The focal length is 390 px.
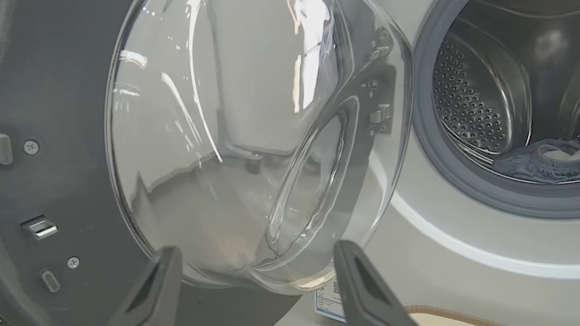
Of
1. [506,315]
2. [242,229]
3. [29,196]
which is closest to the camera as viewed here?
[29,196]

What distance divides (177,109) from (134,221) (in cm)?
8.6

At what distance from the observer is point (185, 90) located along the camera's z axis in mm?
253

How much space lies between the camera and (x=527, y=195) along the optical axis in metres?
0.52

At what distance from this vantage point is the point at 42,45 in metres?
0.21

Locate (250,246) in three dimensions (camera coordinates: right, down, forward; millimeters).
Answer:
(-30, 64, 293)

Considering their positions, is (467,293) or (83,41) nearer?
(83,41)

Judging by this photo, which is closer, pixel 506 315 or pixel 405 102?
pixel 405 102

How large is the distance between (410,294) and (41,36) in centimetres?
60.9

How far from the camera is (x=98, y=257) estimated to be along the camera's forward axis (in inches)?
9.77

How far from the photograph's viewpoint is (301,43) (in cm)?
30.2

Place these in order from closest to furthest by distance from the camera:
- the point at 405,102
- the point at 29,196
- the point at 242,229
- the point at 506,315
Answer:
1. the point at 29,196
2. the point at 242,229
3. the point at 405,102
4. the point at 506,315

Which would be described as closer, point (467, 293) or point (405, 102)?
point (405, 102)

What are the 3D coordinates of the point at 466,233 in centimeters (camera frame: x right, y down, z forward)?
(24.8, 10.1, 56.7)

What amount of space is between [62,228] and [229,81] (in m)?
0.14

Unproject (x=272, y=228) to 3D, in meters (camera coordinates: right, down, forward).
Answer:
(-0.013, 0.052, 0.299)

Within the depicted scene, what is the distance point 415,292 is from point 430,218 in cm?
13.6

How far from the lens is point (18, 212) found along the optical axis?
20.6 cm

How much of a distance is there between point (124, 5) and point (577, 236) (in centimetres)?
56.3

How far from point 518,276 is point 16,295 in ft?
1.93

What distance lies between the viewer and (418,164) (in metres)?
0.58

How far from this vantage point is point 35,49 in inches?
8.02

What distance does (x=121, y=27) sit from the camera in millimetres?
239
